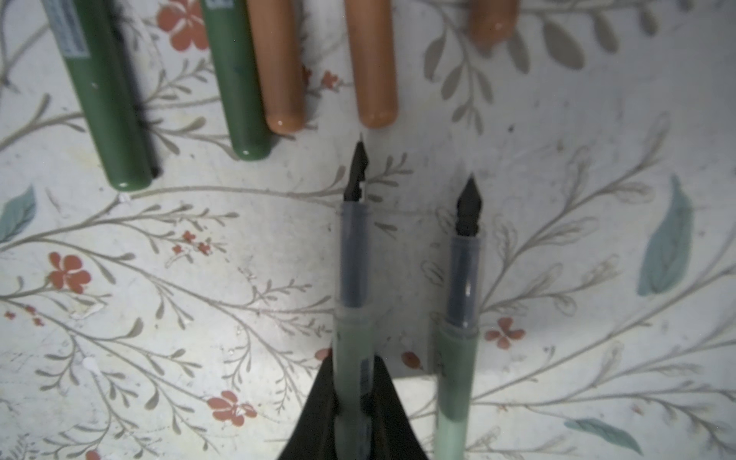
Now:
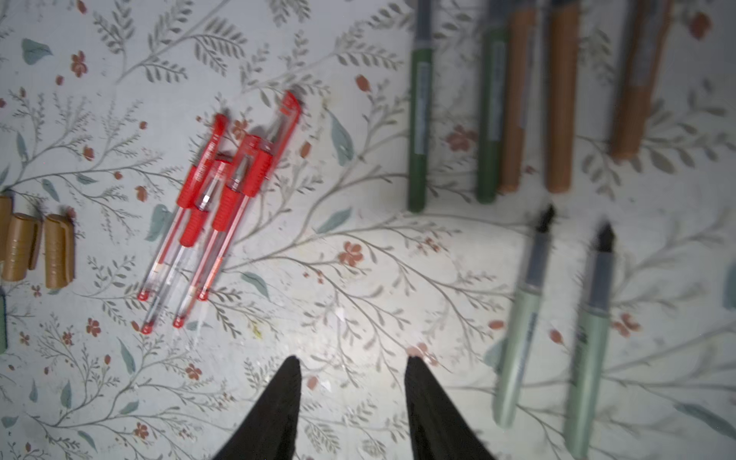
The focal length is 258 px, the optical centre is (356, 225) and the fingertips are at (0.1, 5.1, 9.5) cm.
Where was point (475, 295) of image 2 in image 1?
[286, 317]
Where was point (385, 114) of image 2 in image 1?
out of view
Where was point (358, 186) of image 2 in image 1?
[26, 144]
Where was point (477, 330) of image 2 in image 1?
[300, 365]
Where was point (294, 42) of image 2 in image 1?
out of view
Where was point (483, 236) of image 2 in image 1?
[276, 219]
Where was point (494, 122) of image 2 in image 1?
out of view
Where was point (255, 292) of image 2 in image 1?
out of view
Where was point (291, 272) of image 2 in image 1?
out of view
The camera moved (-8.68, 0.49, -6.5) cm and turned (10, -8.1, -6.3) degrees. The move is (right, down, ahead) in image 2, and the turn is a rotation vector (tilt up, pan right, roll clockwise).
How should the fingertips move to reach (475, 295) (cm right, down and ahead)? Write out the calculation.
Match in image 1: (286, 317)
Lens distortion: small
Without the rotation = (286, 317) rotated by (-10, 8.1, 6.3) degrees = (308, 361)
Parallax in x = 308 - 475 = -167 px
Pixels from centre = 308 - 356 = -48 px
Depth = (focal length * move right - pixels from centre * move ahead) / parallax = (258 * (-8.68) - (-48) * (-6.5)) / (-167) = (-2239.44 - 312) / (-167) = -2551.44 / (-167) = 15.3 cm
Right of the camera ~ 7.1 cm
Down from the camera ~ 3.9 cm
From the fingertips = (right, down, depth) - fingertips = (7.1, 3.9, 15.3) - (0.1, 5.1, 9.5) = (7.0, -1.2, 5.8) cm
Is that point where the fingertips would close? no
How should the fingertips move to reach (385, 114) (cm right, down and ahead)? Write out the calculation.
Match in image 1: out of view, so can't triangulate
Depth by eye ~ 15.1 cm
Right of the camera ~ 1.7 cm
Down from the camera ~ -6.1 cm
From the fingertips = (right, down, depth) - fingertips = (1.7, -6.1, 15.1) - (0.1, 5.1, 9.5) = (1.6, -11.2, 5.6) cm
Is that point where the fingertips would close? no
